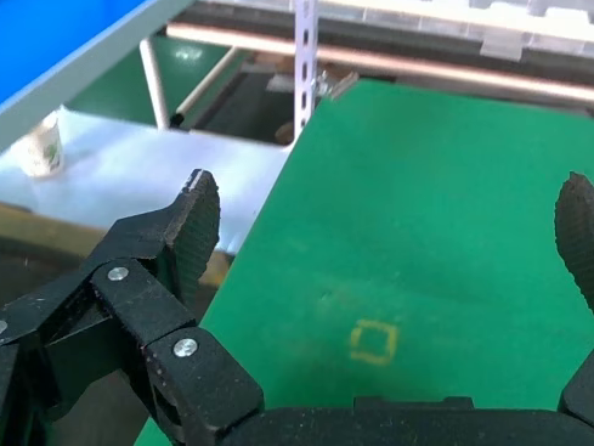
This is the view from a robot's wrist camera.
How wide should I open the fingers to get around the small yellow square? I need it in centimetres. Around 4.4 cm.
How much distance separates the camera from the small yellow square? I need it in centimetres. Around 47.5 cm.
